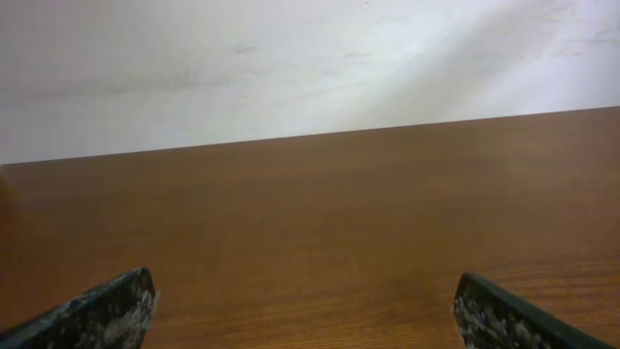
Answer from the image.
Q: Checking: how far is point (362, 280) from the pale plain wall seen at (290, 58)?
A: 40.7 centimeters
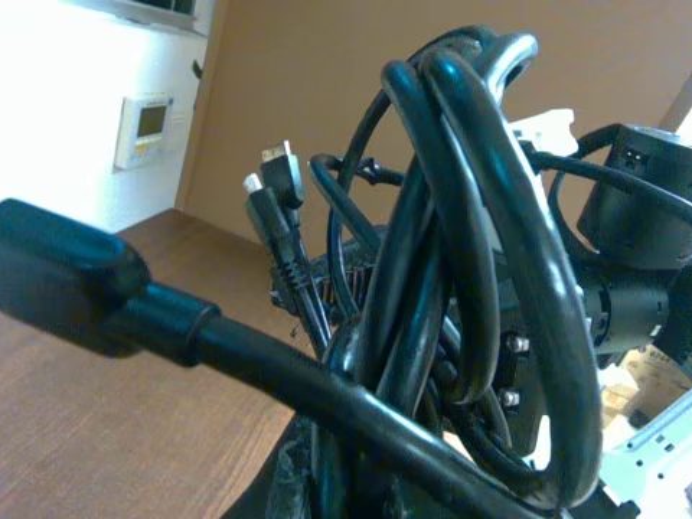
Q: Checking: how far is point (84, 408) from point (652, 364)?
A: 256.0 centimeters
